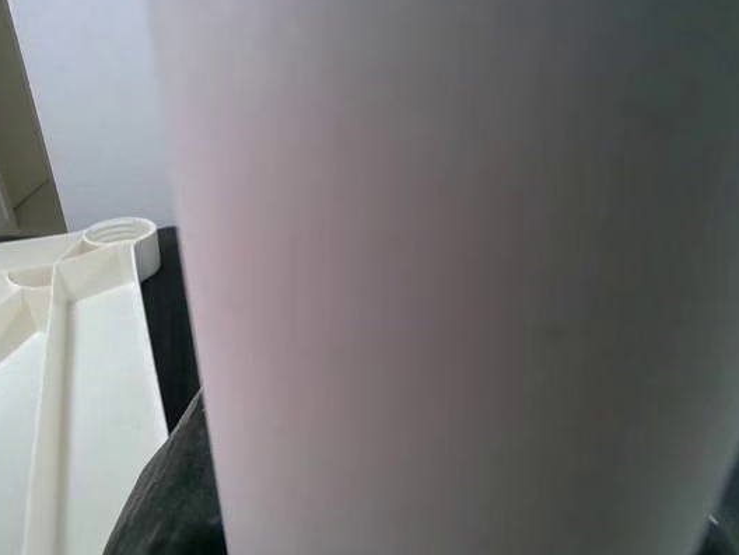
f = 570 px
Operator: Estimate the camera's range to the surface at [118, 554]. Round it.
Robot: 6 cm or so.
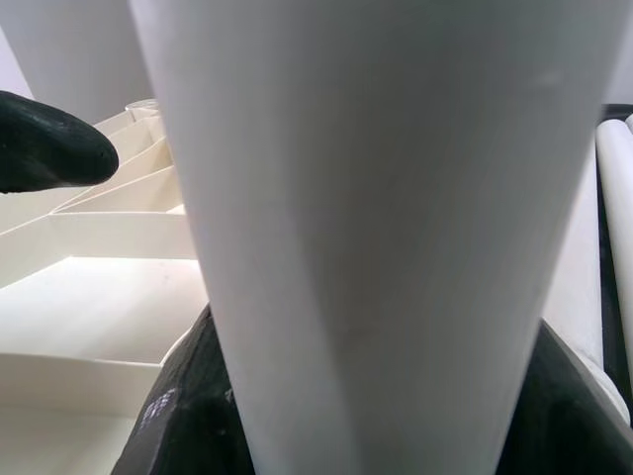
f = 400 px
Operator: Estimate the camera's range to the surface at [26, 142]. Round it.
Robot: 11 cm or so.
